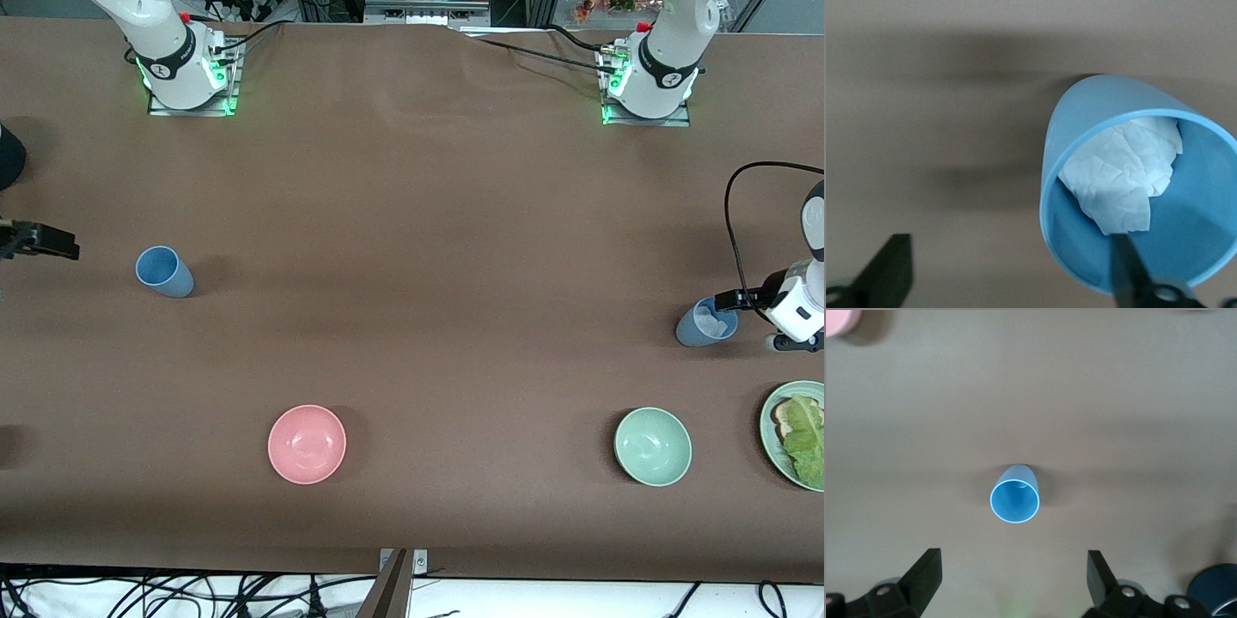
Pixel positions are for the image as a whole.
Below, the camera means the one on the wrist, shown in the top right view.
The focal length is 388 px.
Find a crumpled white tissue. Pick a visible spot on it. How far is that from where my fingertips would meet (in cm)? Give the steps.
Where the fingertips would meet: pixel (1011, 245), depth ≈ 16.4 cm
Crumpled white tissue: pixel (1121, 170), depth ≈ 19.2 cm
Forward = object depth − fingertip depth = 19.2 − 16.4 = 2.8 cm
Right of the fingertips ≈ 5.3 cm
Down from the fingertips ≈ -2.7 cm
Distance = √(forward² + right² + down²) = √(2.8² + 5.3² + (-2.7)²) = 6.6 cm
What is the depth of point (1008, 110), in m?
0.237
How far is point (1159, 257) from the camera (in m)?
0.168
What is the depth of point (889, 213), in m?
0.256
